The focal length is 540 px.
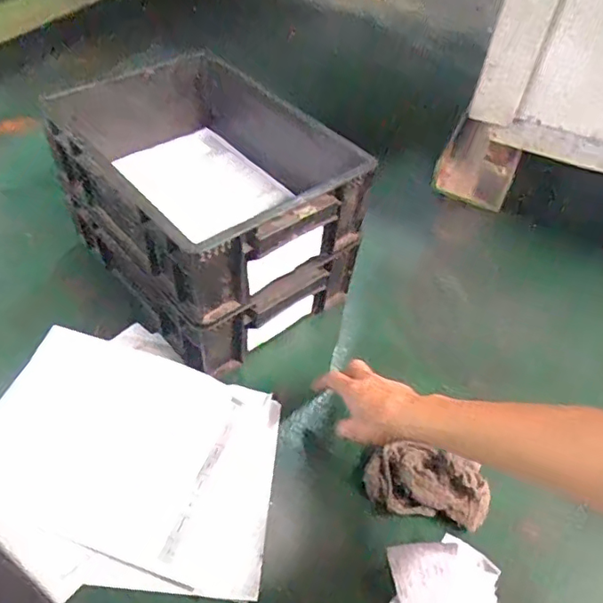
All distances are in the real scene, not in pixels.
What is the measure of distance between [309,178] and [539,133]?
0.997 ft

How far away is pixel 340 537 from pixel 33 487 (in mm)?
315

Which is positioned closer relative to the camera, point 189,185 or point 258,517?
point 258,517

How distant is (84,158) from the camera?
0.587 meters

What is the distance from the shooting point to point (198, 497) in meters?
0.558

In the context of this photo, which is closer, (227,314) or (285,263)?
(227,314)

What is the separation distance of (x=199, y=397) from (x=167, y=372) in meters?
0.050

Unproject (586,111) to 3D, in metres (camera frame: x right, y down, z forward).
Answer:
(0.334, -0.223, 0.639)

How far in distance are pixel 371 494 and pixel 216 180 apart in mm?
469

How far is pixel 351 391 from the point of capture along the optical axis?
21.30 inches

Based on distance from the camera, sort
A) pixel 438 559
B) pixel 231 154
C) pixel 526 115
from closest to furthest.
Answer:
pixel 438 559, pixel 526 115, pixel 231 154

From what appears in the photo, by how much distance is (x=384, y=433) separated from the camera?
0.486m

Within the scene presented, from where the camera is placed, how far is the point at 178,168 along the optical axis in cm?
79.5

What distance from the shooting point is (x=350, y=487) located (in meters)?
0.576

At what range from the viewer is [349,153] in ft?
2.058

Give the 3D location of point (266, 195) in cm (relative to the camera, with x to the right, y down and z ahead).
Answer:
(-4.8, -14.4, 74.0)

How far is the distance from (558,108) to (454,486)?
45.6 centimetres

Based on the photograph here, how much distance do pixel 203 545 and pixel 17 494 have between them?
0.196 m

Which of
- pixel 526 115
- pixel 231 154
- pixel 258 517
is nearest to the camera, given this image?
pixel 258 517

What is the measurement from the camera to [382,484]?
57.4 cm

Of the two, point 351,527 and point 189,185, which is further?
point 189,185

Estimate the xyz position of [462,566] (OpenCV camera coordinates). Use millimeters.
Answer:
(147, 244, 500)

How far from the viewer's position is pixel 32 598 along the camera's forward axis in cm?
29.4
